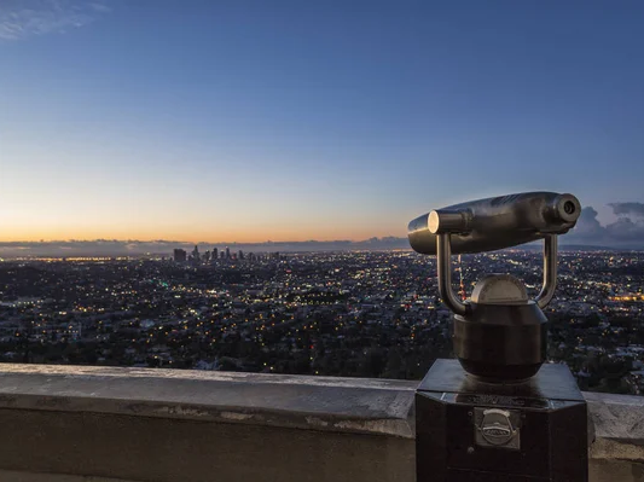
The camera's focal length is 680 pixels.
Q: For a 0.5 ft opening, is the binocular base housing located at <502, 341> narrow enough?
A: No
